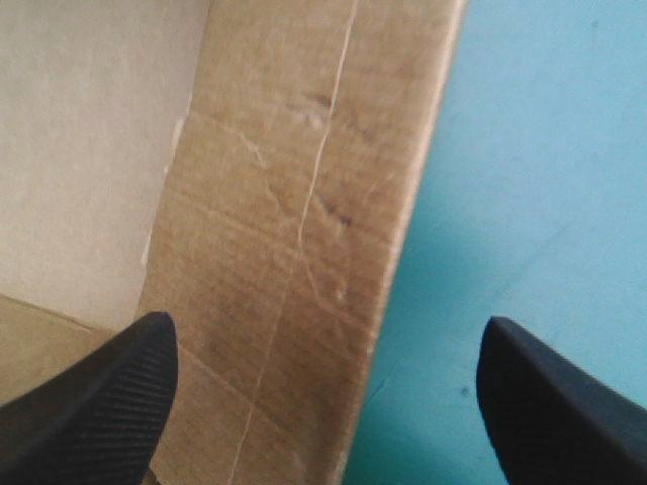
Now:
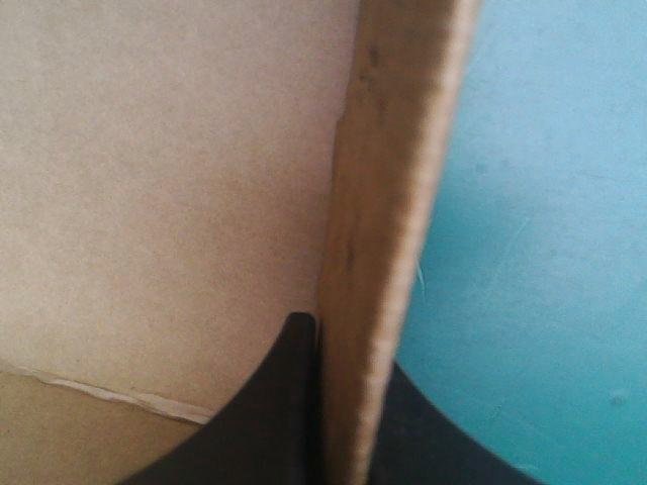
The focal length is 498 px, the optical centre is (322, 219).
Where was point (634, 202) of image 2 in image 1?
[475, 250]
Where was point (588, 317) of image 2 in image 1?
[444, 326]
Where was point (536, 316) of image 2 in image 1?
[409, 321]
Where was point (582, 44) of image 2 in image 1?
[448, 147]
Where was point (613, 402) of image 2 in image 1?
[458, 393]
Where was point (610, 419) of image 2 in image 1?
[456, 407]
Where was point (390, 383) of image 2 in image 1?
on the gripper
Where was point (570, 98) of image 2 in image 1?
[439, 178]
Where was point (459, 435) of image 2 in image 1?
on the gripper
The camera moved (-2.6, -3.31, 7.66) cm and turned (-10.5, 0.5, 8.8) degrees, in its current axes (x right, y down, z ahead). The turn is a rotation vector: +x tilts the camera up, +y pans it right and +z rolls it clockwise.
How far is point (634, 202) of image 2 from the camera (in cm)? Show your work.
In image 1: (475, 250)
Lens distortion: small
Without the rotation = (475, 250) rotated by (10.5, -0.5, -8.8) degrees = (468, 135)
Shift in x = 468 - 634 = -166 px
Pixels from centre = 468 - 322 = 146 px
Depth = (focal length * move right - pixels from centre * move ahead) / shift = (498 * (-2.6) - 146 * 7.66) / (-166) = (-1294.8 - 1118.36) / (-166) = -2413.16 / (-166) = 14.5 cm
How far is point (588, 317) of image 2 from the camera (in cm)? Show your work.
In image 1: (444, 326)
Lens distortion: small
Without the rotation = (444, 326) rotated by (10.5, -0.5, -8.8) degrees = (445, 214)
Shift in x = 445 - 588 = -143 px
Pixels from centre = 445 - 322 = 123 px
Depth = (focal length * move right - pixels from centre * move ahead) / shift = (498 * (-2.6) - 123 * 7.66) / (-143) = (-1294.8 - 942.18) / (-143) = -2236.98 / (-143) = 15.6 cm
